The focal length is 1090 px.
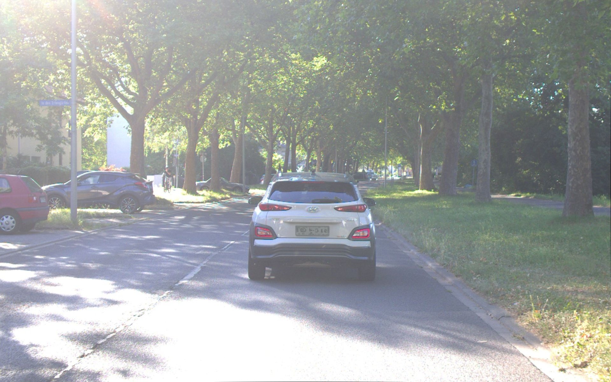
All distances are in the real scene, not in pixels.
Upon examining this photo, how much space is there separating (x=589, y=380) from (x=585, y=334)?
1.77m

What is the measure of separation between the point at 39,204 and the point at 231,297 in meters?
13.1

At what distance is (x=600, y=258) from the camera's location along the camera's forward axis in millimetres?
17175

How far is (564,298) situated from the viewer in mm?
12261

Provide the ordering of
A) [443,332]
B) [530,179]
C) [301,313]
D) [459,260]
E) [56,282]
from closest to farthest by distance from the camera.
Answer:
[443,332]
[301,313]
[56,282]
[459,260]
[530,179]

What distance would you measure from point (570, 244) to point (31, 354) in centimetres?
1337

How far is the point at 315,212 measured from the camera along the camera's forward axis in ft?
47.7

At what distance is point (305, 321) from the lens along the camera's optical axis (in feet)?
37.5

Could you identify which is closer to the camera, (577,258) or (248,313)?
(248,313)

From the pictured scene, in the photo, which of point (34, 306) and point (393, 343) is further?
point (34, 306)

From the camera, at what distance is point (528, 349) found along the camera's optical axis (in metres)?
9.83

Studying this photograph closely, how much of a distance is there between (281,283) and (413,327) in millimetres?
4403

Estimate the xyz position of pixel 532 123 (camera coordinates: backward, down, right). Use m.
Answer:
(-71.32, -4.16, 14.98)

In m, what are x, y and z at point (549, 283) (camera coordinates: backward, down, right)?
(-14.14, 1.24, 3.19)

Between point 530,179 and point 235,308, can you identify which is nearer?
point 235,308

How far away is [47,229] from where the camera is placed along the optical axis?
1082 inches

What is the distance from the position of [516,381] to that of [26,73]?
22907 millimetres

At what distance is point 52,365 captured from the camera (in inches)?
342

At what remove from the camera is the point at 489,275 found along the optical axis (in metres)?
15.5

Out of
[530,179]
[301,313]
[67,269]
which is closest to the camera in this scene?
[301,313]

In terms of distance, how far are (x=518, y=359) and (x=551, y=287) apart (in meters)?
4.45

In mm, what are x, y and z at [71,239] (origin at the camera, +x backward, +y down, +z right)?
(-24240, 1164, -5166)

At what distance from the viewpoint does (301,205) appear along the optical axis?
1467 cm
